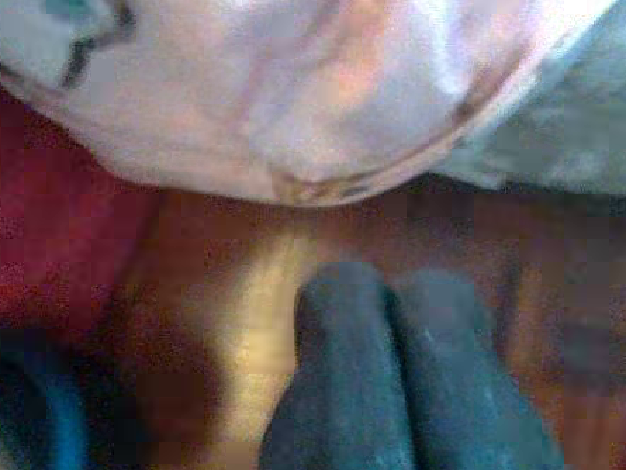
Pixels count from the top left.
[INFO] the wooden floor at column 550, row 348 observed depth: 63.4 centimeters
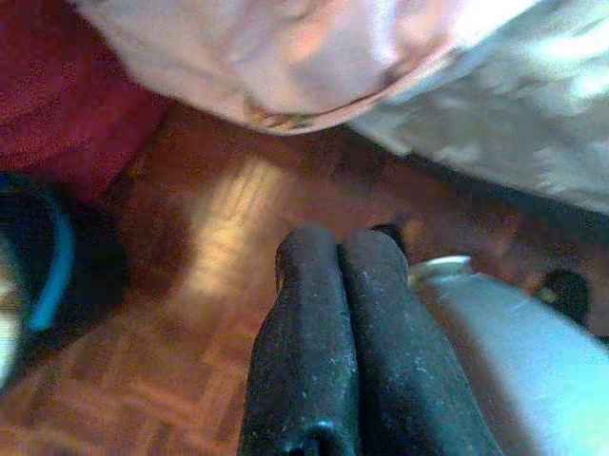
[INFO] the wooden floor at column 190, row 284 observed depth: 67.6 centimeters
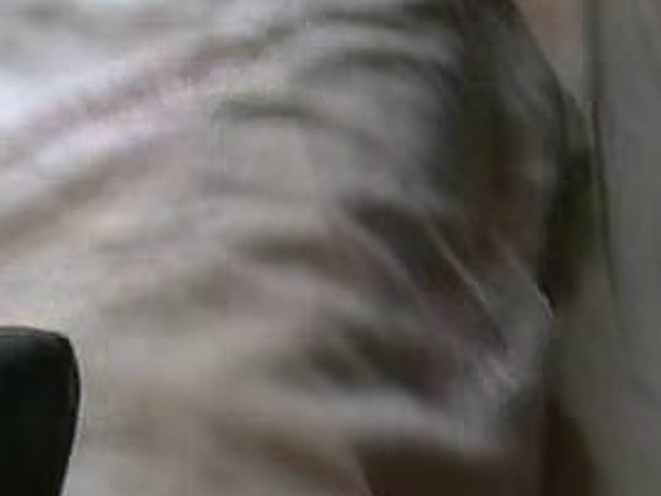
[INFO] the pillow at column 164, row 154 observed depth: 27.7 centimeters
